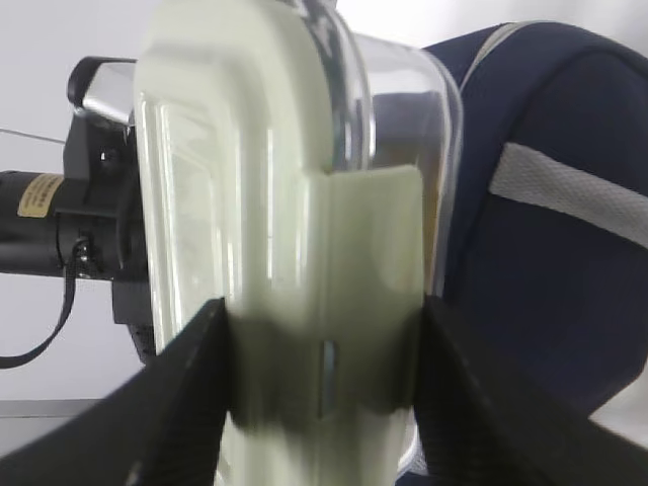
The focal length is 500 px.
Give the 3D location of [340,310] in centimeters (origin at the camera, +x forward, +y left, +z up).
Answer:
(9.4, -0.3, -1.6)

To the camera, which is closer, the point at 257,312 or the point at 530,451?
the point at 530,451

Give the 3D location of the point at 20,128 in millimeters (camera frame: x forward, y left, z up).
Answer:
(727, 443, 140)

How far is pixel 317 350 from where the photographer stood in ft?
0.31

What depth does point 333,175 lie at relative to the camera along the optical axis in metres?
0.09

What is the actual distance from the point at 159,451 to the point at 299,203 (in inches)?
1.82

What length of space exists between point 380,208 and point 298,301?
2.4 cm

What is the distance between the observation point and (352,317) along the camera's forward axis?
0.311ft

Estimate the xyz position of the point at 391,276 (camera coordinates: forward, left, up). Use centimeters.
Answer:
(9.6, -1.3, -1.0)

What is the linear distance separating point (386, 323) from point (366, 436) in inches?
1.04

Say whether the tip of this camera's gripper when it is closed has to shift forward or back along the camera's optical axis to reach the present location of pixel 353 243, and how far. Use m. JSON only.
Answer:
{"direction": "back", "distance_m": 0.030}

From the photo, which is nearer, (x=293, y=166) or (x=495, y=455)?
(x=495, y=455)

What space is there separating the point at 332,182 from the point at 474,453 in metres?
0.05

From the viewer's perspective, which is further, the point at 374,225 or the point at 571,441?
the point at 374,225

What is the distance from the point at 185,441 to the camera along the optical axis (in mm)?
76

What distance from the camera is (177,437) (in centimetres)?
7.2

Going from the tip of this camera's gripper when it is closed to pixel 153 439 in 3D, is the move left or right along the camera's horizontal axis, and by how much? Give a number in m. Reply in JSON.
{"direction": "left", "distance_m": 0.021}

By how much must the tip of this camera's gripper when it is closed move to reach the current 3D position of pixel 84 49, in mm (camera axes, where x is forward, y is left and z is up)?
(587, 341, 273)

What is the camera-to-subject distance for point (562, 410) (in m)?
0.07

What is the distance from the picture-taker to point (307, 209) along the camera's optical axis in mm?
91

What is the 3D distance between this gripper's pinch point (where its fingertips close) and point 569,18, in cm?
39.5

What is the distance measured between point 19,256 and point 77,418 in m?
0.24

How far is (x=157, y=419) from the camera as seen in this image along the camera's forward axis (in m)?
0.07

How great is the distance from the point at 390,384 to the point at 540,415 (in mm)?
36

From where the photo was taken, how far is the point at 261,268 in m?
0.10
